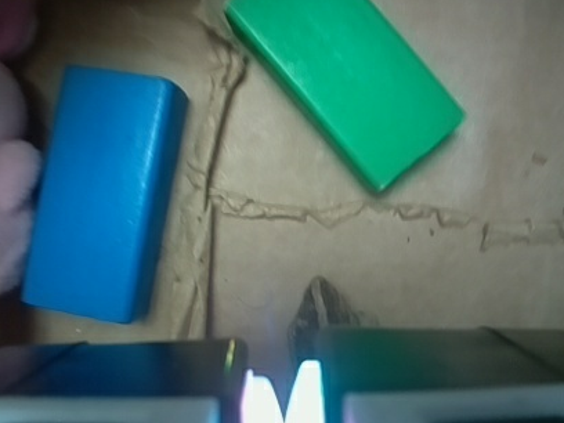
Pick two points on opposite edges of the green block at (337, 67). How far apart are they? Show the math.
Real size ≈ 2.9 cm
Edge pixels: (298, 102), (389, 23)
Size in pixels = √((389 − 298)² + (102 − 23)²) = 121 px
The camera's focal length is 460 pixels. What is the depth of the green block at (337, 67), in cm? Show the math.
Distance from the camera = focal length × real size ÷ size in pixels = 460 × 2.9 ÷ 121 = 11.0 cm
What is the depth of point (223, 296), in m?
0.129
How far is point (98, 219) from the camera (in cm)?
11.3
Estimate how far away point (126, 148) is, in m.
0.114
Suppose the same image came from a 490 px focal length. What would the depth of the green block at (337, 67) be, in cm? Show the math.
Distance from the camera = focal length × real size ÷ size in pixels = 490 × 2.9 ÷ 121 = 11.7 cm
